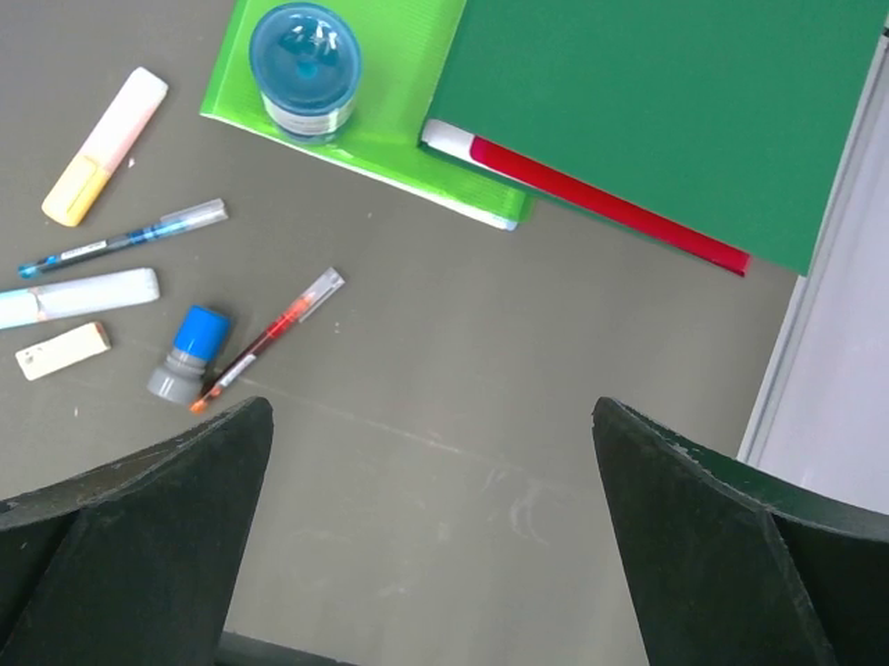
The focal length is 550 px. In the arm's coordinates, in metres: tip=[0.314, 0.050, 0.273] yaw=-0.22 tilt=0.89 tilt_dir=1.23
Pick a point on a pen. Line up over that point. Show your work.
Pen: pixel (192, 218)
Where the gripper would land: (383, 368)
Offset right in the picture ≈ -0.134 m
Offset up in the picture ≈ 0.104 m
Picture right, in the arm's axes = (cos(yaw), sin(yaw)) = (cos(-0.22), sin(-0.22)) = (0.976, -0.218)
Picture up, in the arm's axes = (-sin(yaw), cos(yaw)) = (0.218, 0.976)
Move = offset right * picture right + offset up * picture up = -0.134 * (0.976, -0.218) + 0.104 * (0.218, 0.976) = (-0.108, 0.131) m
New position = tip + move = (0.314, 0.050) + (-0.108, 0.131) = (0.206, 0.181) m
Distance to move = sqrt((-0.108)^2 + 0.131^2) = 0.170 m
Lined up already (within 0.02 m)? 0.170 >= 0.02, so no
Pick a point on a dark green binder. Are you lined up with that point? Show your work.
Dark green binder: pixel (704, 111)
Where the gripper would land: (383, 368)
Offset right in the picture ≈ 0.201 m
Offset up in the picture ≈ 0.172 m
Picture right, in the arm's axes = (cos(yaw), sin(yaw)) = (cos(-0.22), sin(-0.22)) = (0.976, -0.218)
Picture up, in the arm's axes = (-sin(yaw), cos(yaw)) = (0.218, 0.976)
Move = offset right * picture right + offset up * picture up = 0.201 * (0.976, -0.218) + 0.172 * (0.218, 0.976) = (0.234, 0.124) m
New position = tip + move = (0.314, 0.050) + (0.234, 0.124) = (0.548, 0.174) m
Distance to move = sqrt(0.234^2 + 0.124^2) = 0.265 m
Lined up (within 0.02 m)? 0.265 >= 0.02, so no
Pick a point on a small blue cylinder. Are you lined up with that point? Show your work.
Small blue cylinder: pixel (303, 47)
Where the gripper would land: (383, 368)
Offset right in the picture ≈ -0.053 m
Offset up in the picture ≈ 0.192 m
Picture right, in the arm's axes = (cos(yaw), sin(yaw)) = (cos(-0.22), sin(-0.22)) = (0.976, -0.218)
Picture up, in the arm's axes = (-sin(yaw), cos(yaw)) = (0.218, 0.976)
Move = offset right * picture right + offset up * picture up = -0.053 * (0.976, -0.218) + 0.192 * (0.218, 0.976) = (-0.010, 0.199) m
New position = tip + move = (0.314, 0.050) + (-0.010, 0.199) = (0.304, 0.249) m
Distance to move = sqrt((-0.010)^2 + 0.199^2) = 0.199 m
Lined up (within 0.02 m)? 0.199 >= 0.02, so no
